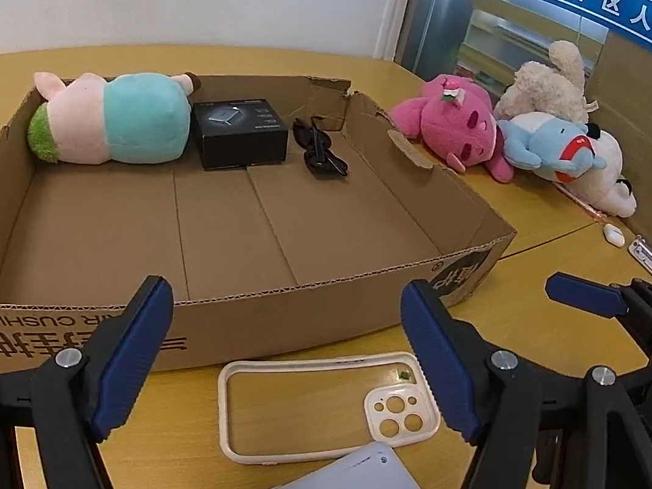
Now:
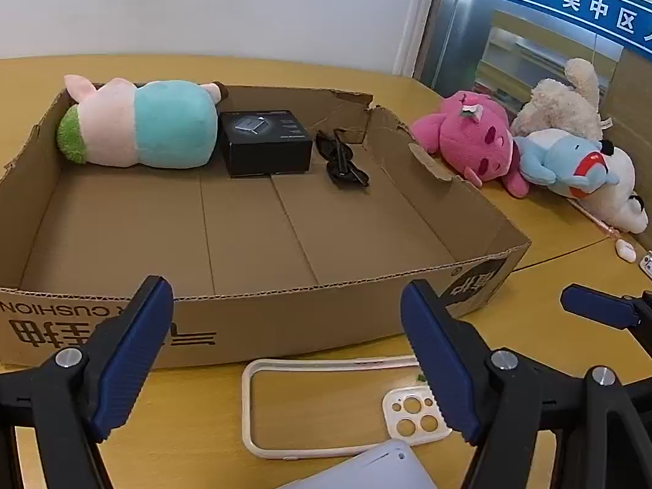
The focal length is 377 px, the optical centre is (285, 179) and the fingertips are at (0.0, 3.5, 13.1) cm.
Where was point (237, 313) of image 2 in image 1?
[212, 316]
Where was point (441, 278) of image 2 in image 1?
[423, 273]
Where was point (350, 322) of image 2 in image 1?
[328, 322]
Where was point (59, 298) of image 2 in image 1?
[24, 310]
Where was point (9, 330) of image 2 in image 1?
out of view
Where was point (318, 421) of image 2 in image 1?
[298, 423]
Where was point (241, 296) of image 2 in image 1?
[219, 300]
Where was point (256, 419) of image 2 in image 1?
[233, 423]
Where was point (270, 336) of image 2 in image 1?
[246, 337]
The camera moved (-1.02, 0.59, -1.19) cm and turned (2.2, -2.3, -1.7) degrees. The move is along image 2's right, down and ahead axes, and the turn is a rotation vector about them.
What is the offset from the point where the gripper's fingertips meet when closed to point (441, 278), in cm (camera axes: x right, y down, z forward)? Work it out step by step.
Match in image 1: (423, 273)
Lens distortion: too large to triangulate
Estimated depth: about 24.5 cm
Right of the camera: about 11.1 cm
Down from the camera: about 7.0 cm
Offset = (right, down, depth) - fingertips = (11.1, 7.0, 24.5) - (0.0, 3.5, 13.1) = (11.1, 3.5, 11.4) cm
Is that point where the fingertips would close? no
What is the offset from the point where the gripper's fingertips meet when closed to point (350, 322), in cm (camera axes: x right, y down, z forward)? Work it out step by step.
Match in image 1: (328, 322)
Lens distortion: too large to triangulate
Estimated depth: about 24.3 cm
Right of the camera: about 4.5 cm
Down from the camera: about 9.8 cm
Offset = (right, down, depth) - fingertips = (4.5, 9.8, 24.3) - (0.0, 3.5, 13.1) = (4.5, 6.3, 11.2) cm
Is that point where the fingertips would close? no
